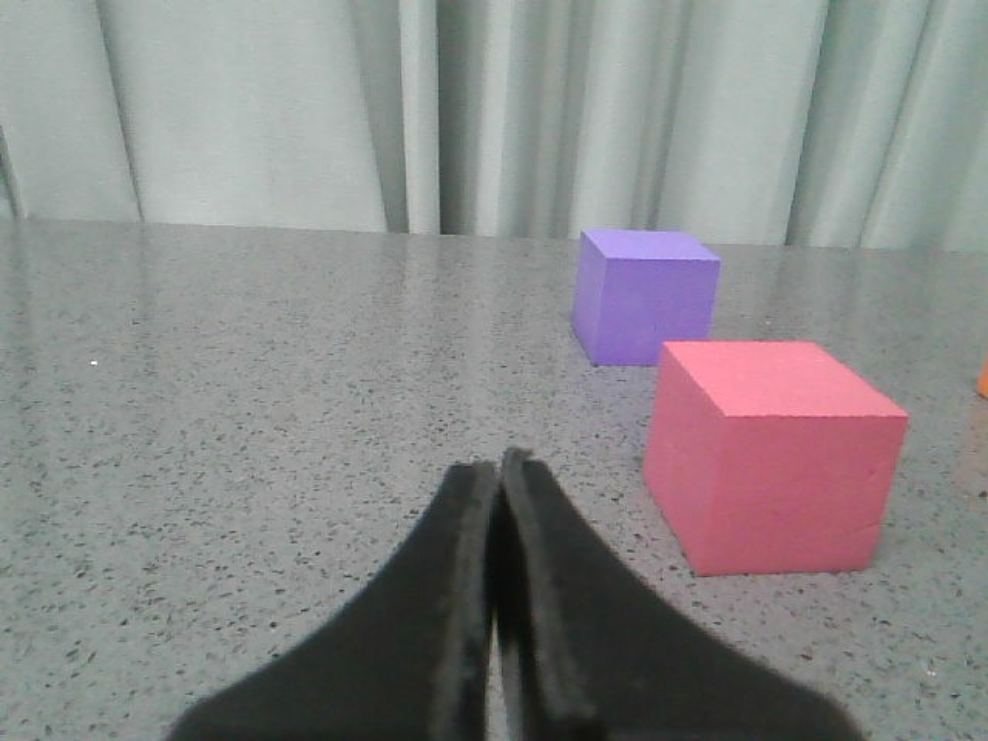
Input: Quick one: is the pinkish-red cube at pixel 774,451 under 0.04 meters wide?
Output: no
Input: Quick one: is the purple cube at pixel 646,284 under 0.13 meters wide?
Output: yes
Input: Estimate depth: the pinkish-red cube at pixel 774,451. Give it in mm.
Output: about 234 millimeters
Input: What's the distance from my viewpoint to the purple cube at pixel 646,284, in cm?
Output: about 38.8 centimeters
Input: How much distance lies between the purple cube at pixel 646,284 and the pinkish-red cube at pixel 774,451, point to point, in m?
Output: about 0.166 meters
